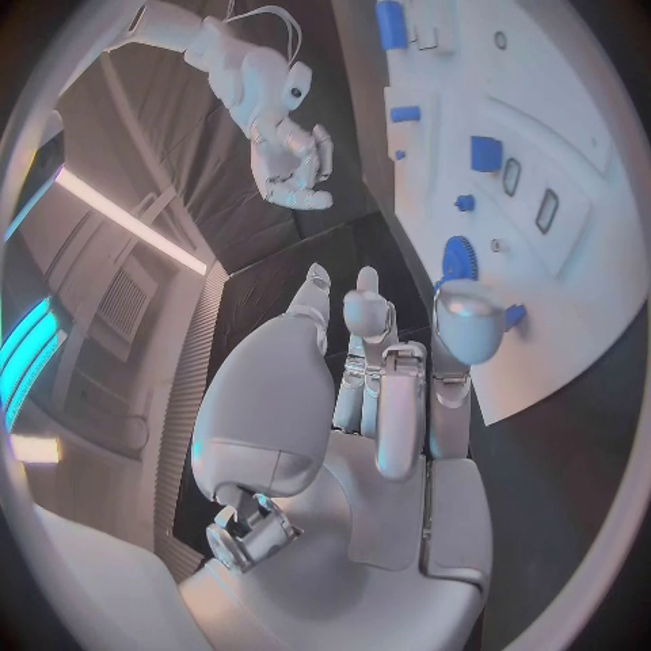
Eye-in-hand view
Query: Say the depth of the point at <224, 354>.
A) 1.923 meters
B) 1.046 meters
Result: B
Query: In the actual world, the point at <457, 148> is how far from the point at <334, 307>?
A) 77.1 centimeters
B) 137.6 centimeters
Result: A
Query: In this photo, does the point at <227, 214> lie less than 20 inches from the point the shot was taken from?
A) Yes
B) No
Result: B
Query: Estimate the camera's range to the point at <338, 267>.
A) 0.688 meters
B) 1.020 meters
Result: B
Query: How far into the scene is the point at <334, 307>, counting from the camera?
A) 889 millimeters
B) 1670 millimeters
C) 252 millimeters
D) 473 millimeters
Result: A
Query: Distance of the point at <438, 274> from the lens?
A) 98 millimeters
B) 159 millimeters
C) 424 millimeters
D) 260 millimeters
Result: D
